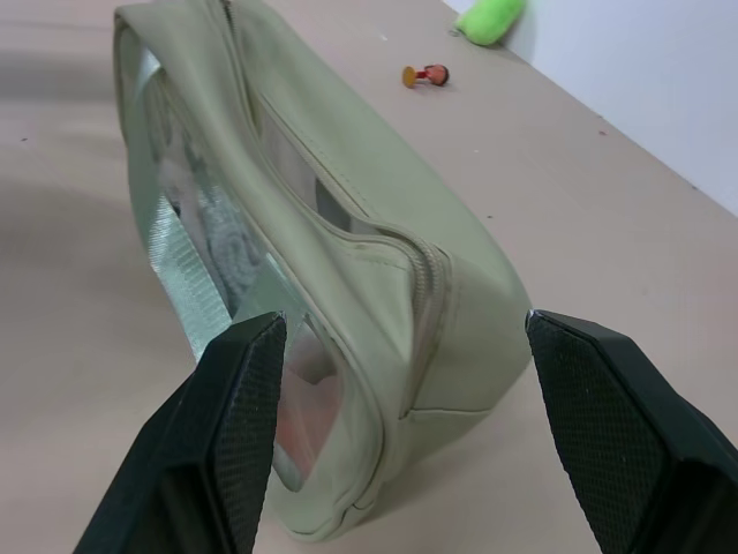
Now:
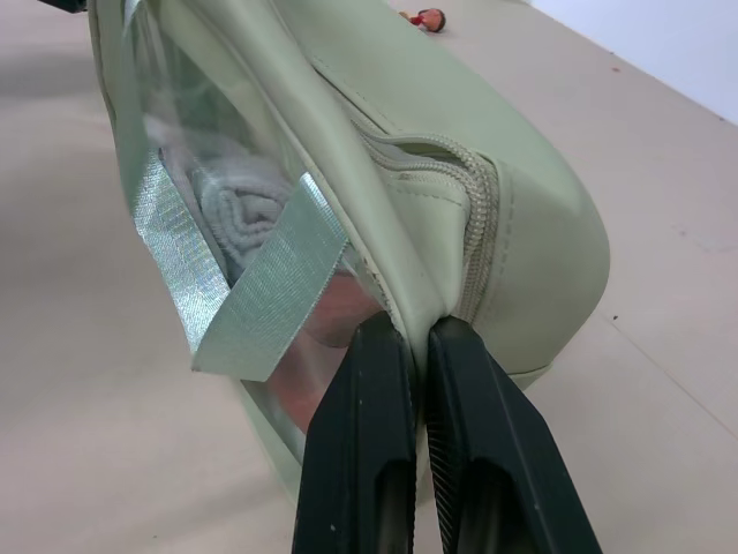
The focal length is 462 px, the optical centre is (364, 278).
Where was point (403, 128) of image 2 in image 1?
[380, 213]
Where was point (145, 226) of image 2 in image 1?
[159, 264]
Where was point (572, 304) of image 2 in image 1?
[502, 364]
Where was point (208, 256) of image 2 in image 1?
[212, 290]
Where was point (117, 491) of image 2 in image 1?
hidden
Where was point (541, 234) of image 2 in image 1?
[475, 311]
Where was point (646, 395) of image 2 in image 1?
hidden
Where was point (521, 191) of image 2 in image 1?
[460, 278]
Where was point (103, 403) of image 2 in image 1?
[108, 408]
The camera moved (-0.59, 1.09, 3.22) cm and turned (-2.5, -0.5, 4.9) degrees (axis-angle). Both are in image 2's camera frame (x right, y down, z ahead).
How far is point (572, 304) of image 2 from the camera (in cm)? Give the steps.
Same point in image 1: (502, 364)
Lens distortion: small
Corrected for the turn = (502, 364) rotated by (2.5, 0.5, -4.9) degrees = (511, 331)
Shift in x = 511 - 572 = -61 px
Pixels from centre = 511 - 364 = 147 px
Depth = (focal length · move right - pixels from centre · move ahead) / shift = (462 · (-0.59) - 147 · 3.22) / (-61) = (-272.58 - 473.34) / (-61) = -745.92 / (-61) = 12.2 cm
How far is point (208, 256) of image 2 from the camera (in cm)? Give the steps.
Same point in image 1: (212, 290)
Lens distortion: small
Corrected for the turn = (212, 290) rotated by (2.5, 0.5, -4.9) degrees = (217, 283)
Shift in y = 283 - 256 = 27 px
Pixels from centre = 283 - 278 = 5 px
Depth = (focal length · move down - pixels from centre · move ahead) / shift = (462 · 1.09 - 5 · 3.22) / 27 = (503.58 - 16.1) / 27 = 487.48 / 27 = 18.1 cm
